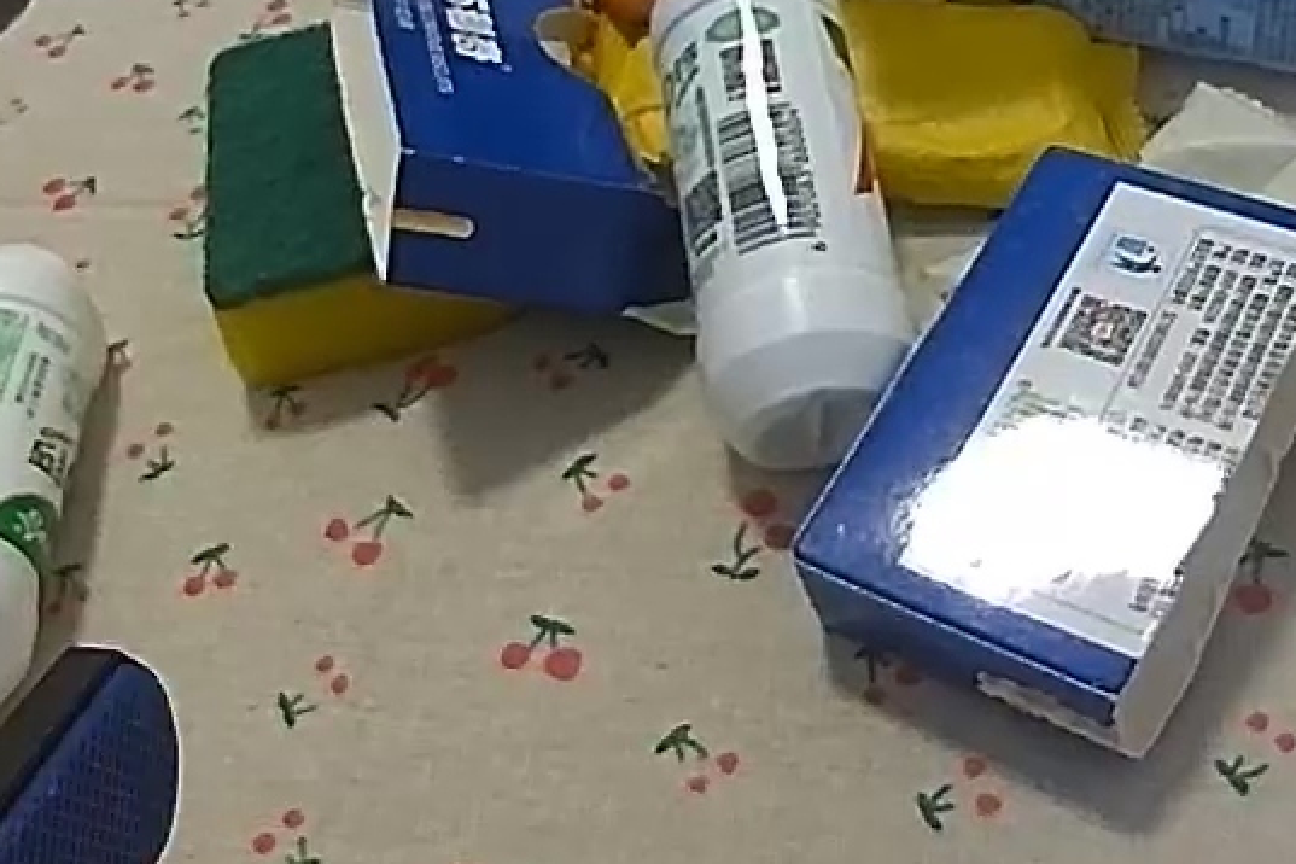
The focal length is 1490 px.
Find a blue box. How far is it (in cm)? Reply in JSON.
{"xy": [1043, 512], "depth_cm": 21.4}
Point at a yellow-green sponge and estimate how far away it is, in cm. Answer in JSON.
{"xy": [293, 293], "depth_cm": 26.7}
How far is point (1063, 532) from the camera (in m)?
0.211
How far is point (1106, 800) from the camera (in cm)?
20.8
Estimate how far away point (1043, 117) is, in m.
0.304
